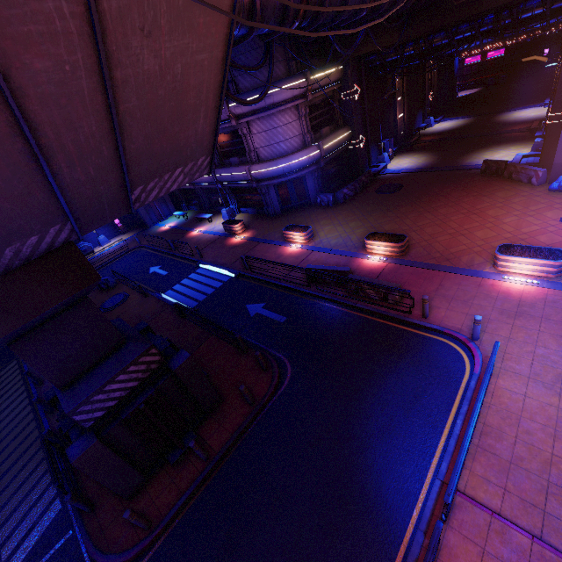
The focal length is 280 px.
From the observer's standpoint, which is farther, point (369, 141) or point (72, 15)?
point (369, 141)

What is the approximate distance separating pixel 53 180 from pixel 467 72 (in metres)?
75.2

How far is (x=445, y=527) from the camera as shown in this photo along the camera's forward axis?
254 inches

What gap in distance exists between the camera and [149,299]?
19.2 meters

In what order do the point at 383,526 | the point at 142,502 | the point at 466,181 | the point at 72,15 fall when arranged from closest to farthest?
the point at 72,15, the point at 383,526, the point at 142,502, the point at 466,181

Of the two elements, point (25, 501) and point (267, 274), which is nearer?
point (25, 501)

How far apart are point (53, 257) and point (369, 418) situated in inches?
391

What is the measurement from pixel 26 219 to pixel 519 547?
1214 cm

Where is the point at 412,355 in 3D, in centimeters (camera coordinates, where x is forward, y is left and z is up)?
(1043, -487, -275)

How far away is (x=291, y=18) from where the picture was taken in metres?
8.70

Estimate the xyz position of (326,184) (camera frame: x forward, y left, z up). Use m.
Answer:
(25.62, -4.12, 8.77)

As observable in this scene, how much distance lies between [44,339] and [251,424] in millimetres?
6782

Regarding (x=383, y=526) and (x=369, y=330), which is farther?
(x=369, y=330)

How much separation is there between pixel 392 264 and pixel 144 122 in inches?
500

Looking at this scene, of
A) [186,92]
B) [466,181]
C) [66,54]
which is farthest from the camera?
[466,181]

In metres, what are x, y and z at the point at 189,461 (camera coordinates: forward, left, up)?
(9.34, 3.05, -6.00)

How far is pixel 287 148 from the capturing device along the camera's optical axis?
2162cm

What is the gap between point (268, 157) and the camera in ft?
72.4

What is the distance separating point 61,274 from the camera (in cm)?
685

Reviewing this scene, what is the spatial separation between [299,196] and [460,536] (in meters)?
22.5

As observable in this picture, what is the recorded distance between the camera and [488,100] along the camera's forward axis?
3719cm

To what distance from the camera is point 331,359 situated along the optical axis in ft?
37.0

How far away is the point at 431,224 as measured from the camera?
16859 millimetres
